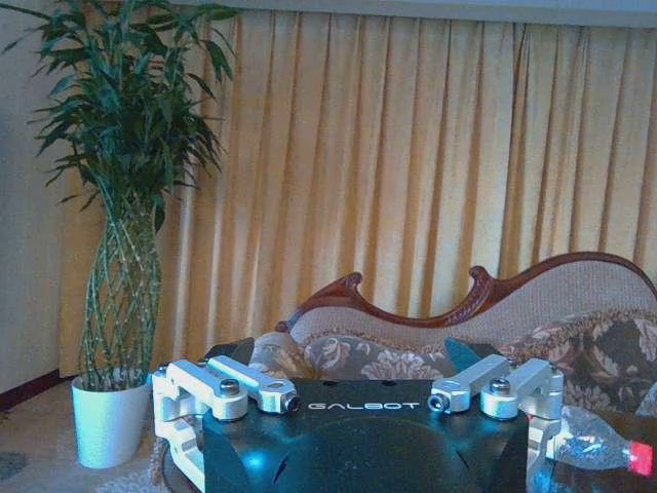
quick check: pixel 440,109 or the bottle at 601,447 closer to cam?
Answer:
Closer: the bottle at 601,447
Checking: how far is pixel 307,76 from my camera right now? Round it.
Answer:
Depth: 2.4 m.
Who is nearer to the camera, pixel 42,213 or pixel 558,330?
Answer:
Pixel 558,330, by the look of it.
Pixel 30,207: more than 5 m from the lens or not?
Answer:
no
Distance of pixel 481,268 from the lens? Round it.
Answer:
Maybe 1.8 m.
